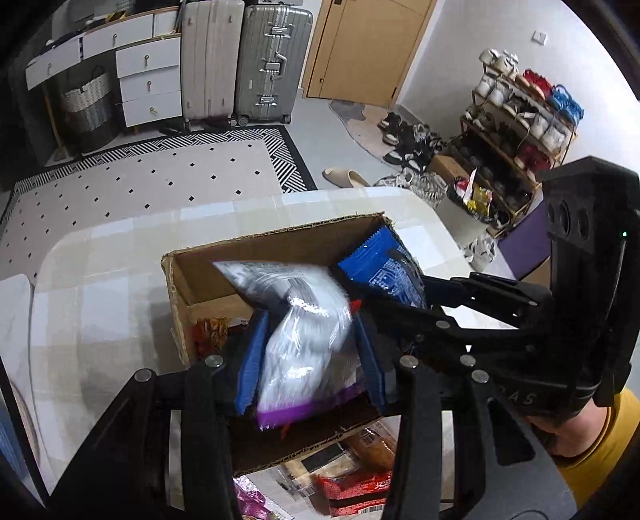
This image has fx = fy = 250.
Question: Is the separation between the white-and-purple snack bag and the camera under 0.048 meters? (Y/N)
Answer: N.

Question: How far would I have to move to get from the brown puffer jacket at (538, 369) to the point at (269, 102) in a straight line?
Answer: Can't see any brown puffer jacket.

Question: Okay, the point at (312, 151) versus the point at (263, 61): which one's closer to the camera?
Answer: The point at (263, 61).

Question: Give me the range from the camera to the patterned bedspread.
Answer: Not in the image.

